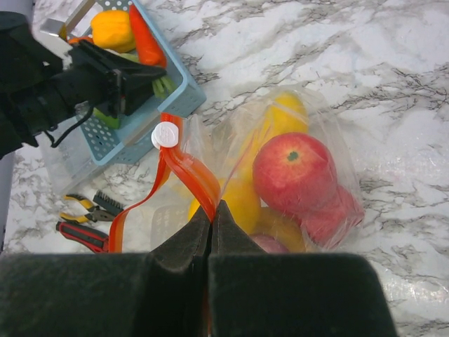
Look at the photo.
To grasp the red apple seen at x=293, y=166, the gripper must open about 3.1 inches.
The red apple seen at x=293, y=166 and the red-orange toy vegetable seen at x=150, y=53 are 12.4 inches apart.
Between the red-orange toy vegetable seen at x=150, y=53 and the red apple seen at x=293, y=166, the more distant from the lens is the red-orange toy vegetable.
